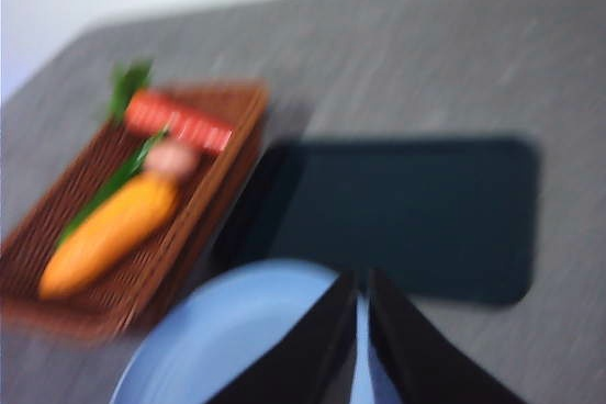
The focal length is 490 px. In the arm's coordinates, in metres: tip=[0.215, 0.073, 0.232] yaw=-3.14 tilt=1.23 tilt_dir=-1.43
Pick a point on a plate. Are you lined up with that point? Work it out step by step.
Plate: at (221, 351)
Where the gripper would land if it went straight down: below the image
Error right in the image ≈ -0.187 m
Error up in the image ≈ 0.109 m
Image right, in the arm's axes = (cos(yaw), sin(yaw)) = (cos(-3.14), sin(-3.14)) = (-1.000, -0.002)
Image up, in the arm's axes = (-sin(yaw), cos(yaw)) = (0.002, -1.000)
Move = error right × image right + error up × image up = -0.187 × (-1.000, -0.002) + 0.109 × (0.002, -1.000) = (0.187, -0.109) m
New position = tip + move = (0.215, 0.073) + (0.187, -0.109) = (0.402, -0.036) m
Length of the move = √(0.187² + (-0.109)²) = 0.216 m
Lined up (within 0.02 m)? 0.216 ≥ 0.02, so no
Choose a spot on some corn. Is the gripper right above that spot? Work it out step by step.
Corn: at (111, 232)
Where the gripper would land if it went straight down: below the image
Error right in the image ≈ -0.292 m
Error up in the image ≈ 0.212 m
Image right, in the arm's axes = (cos(yaw), sin(yaw)) = (cos(-3.14), sin(-3.14)) = (-1.000, -0.002)
Image up, in the arm's axes = (-sin(yaw), cos(yaw)) = (0.002, -1.000)
Move = error right × image right + error up × image up = -0.292 × (-1.000, -0.002) + 0.212 × (0.002, -1.000) = (0.292, -0.211) m
New position = tip + move = (0.215, 0.073) + (0.292, -0.211) = (0.507, -0.138) m
Length of the move = √(0.292² + (-0.211)²) = 0.360 m
Lined up (within 0.02 m)? 0.360 ≥ 0.02, so no
